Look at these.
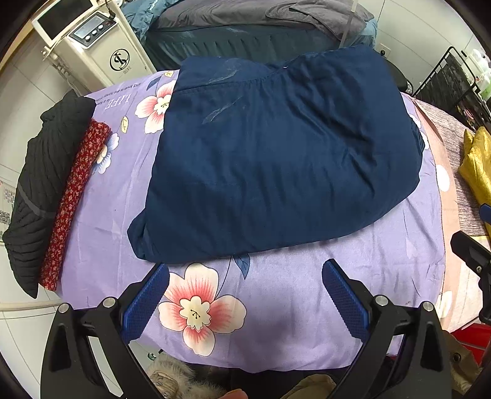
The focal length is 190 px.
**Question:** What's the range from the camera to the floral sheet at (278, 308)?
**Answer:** 274mm

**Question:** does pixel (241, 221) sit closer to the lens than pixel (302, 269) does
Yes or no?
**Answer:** yes

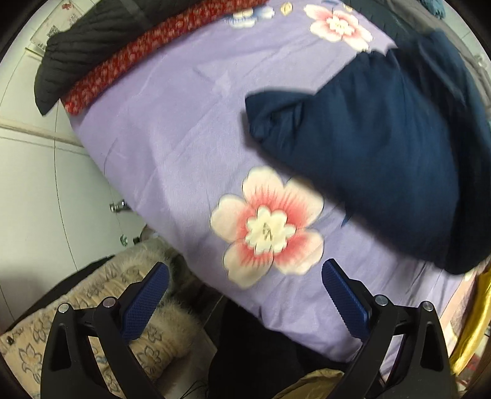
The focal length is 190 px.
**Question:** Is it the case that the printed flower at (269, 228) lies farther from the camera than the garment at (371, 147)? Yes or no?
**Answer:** yes

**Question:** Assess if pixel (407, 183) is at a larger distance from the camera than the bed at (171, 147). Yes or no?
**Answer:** no

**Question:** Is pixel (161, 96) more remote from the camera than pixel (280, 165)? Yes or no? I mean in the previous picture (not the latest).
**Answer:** yes

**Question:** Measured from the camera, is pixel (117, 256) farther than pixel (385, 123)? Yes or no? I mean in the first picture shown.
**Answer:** yes

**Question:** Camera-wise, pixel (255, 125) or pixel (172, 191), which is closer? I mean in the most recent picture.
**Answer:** pixel (255, 125)

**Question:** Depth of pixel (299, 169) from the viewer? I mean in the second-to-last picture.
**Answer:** 215mm

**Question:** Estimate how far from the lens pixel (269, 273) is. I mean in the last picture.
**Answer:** 256mm

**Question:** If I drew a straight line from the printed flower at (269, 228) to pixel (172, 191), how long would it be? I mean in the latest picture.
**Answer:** 148mm

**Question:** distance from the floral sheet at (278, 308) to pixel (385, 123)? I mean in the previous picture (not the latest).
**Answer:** 314mm

